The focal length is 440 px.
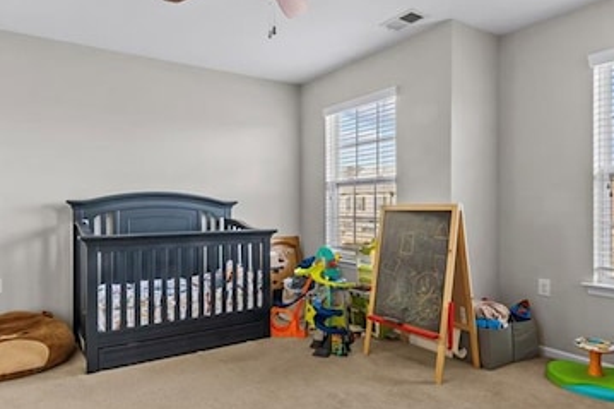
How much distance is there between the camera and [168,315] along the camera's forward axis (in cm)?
298

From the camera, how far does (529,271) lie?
135 inches

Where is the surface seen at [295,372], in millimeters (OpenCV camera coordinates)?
(-93, 1075, 2768)

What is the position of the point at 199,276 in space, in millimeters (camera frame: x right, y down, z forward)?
(-814, 536, 3156)

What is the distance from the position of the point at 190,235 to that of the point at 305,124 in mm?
2169

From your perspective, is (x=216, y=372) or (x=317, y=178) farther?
(x=317, y=178)

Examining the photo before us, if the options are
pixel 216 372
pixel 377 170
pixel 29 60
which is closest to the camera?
pixel 216 372

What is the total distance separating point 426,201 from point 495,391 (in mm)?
1436

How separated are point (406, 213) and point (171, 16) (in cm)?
218

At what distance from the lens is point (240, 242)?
3395mm

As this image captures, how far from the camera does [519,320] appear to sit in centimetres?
324

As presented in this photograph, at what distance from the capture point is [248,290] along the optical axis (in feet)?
11.2

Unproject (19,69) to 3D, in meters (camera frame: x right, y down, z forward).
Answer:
(-2.23, -1.04, 3.19)

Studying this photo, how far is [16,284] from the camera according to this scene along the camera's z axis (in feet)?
10.2

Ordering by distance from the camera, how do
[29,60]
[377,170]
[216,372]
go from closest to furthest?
[216,372] → [29,60] → [377,170]

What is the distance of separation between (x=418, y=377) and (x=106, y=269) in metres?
2.10

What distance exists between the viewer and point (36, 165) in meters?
3.25

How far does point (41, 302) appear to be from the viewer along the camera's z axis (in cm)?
323

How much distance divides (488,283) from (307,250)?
1858 mm

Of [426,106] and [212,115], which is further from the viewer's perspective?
[212,115]

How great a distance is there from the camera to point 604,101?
3100 millimetres

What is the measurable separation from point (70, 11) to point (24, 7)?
0.96 feet

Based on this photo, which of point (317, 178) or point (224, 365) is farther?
point (317, 178)
